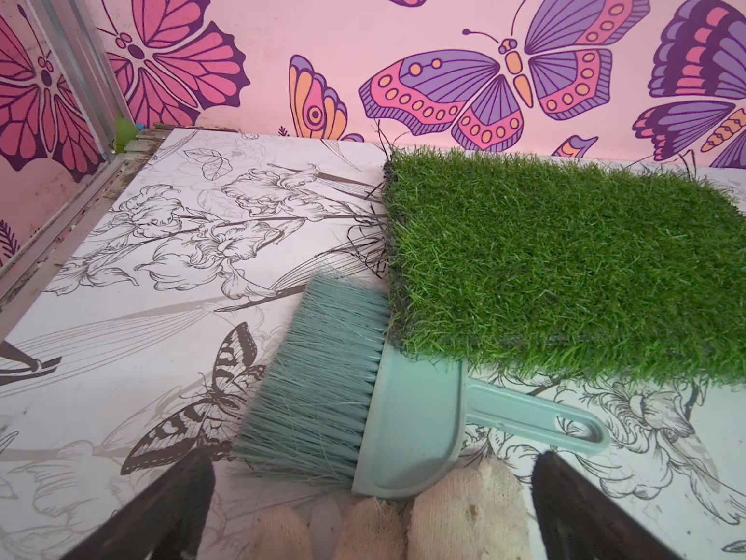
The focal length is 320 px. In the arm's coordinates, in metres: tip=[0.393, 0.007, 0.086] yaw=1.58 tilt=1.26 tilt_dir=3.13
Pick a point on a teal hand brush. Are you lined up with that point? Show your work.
Teal hand brush: pixel (359, 415)
Going straight down, the gripper lands at: (362, 523)
Offset right in the picture ≈ -0.003 m
Offset up in the picture ≈ 0.046 m
Picture right, in the arm's axes = (cos(yaw), sin(yaw)) = (cos(1.58), sin(1.58)) = (-0.009, 1.000)
Picture up, in the arm's axes = (-sin(yaw), cos(yaw)) = (-1.000, -0.009)
Move = offset right · picture right + offset up · picture up = -0.003 · (-0.009, 1.000) + 0.046 · (-1.000, -0.009) = (-0.046, -0.003) m
New position = tip + move = (0.393, 0.007) + (-0.046, -0.003) = (0.347, 0.004) m
Length of the move = √((-0.046)² + (-0.003)²) = 0.046 m
Lined up (within 0.02 m)? 0.046 ≥ 0.02, so no
